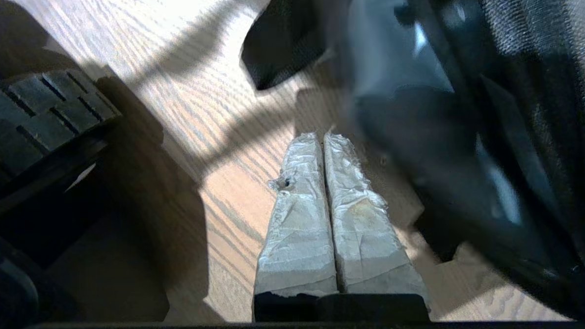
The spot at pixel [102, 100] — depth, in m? 0.289 m.
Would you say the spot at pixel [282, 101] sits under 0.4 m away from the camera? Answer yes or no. Yes.
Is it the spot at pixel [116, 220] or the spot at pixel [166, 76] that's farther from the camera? The spot at pixel [116, 220].
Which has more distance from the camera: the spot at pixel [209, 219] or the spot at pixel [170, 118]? The spot at pixel [209, 219].
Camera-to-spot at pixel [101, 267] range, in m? 0.329 m.
